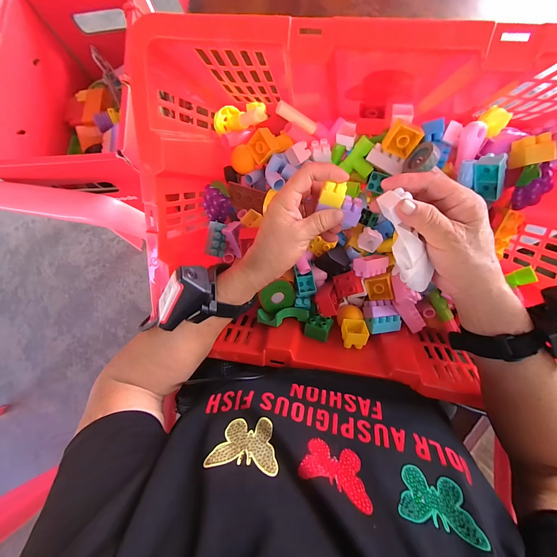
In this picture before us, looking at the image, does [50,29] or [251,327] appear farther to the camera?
[50,29]

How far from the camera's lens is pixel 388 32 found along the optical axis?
8.40 inches

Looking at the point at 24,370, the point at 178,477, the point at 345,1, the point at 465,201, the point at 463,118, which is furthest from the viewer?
the point at 24,370

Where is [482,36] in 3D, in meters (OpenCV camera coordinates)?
(0.153, -0.181, 0.203)

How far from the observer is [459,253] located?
9.07 inches

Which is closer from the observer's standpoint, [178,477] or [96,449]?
[178,477]

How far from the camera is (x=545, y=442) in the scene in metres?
0.250

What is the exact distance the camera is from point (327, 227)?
0.276 m

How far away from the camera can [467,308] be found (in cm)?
26.0

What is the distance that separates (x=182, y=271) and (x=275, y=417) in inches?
6.00

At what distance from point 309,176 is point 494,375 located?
0.268 m

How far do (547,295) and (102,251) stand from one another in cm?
113.8

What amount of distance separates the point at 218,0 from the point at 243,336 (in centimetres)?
59.3

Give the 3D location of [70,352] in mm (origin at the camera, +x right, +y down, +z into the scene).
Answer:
(-688, 245, 896)

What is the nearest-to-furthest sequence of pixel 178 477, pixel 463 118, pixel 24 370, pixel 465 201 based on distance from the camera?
pixel 178 477, pixel 465 201, pixel 463 118, pixel 24 370

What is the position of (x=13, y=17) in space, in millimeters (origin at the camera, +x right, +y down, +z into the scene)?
(-448, -442, 458)

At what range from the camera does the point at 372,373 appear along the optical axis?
0.326 metres

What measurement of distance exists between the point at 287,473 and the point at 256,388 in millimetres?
84

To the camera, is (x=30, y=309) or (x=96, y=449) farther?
(x=30, y=309)

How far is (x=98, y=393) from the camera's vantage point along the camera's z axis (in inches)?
11.30

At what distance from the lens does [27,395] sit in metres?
0.870

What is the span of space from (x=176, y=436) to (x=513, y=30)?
1.366 feet

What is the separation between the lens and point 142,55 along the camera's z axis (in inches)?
9.55
